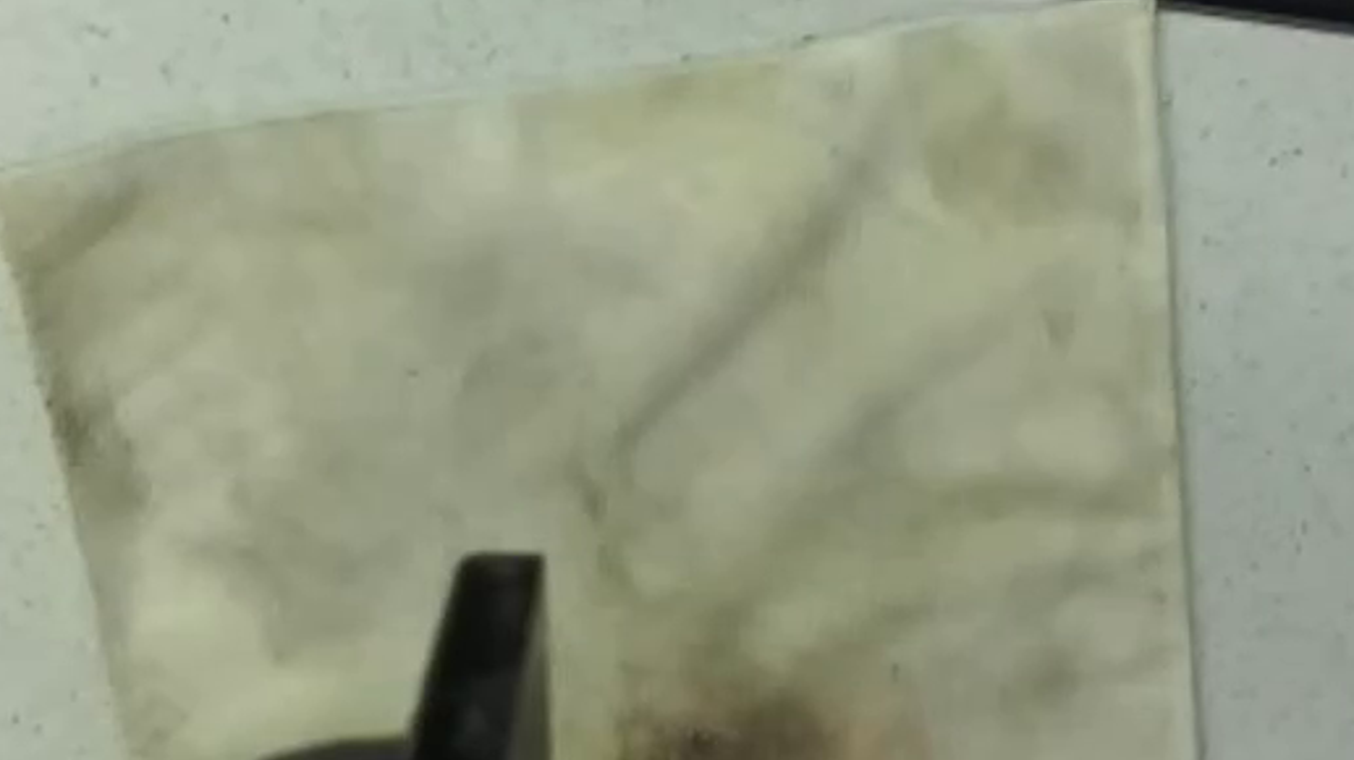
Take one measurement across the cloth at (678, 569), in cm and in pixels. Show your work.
Physical size: about 28.8 cm
Endpoints: (107, 653), (1180, 496)
Apparent size = sqrt((1180 - 107)^2 + (653 - 496)^2) = 1084 px
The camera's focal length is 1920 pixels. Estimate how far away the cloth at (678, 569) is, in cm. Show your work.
Depth = focal length * physical size / apparent size = 1920 * 28.8 / 1084 = 51.0 cm
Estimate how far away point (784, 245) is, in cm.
48.1
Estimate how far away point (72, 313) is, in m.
0.489
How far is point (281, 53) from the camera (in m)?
0.470
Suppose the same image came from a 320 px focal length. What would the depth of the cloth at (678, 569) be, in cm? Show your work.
Depth = focal length * physical size / apparent size = 320 * 28.8 / 1084 = 8.5 cm
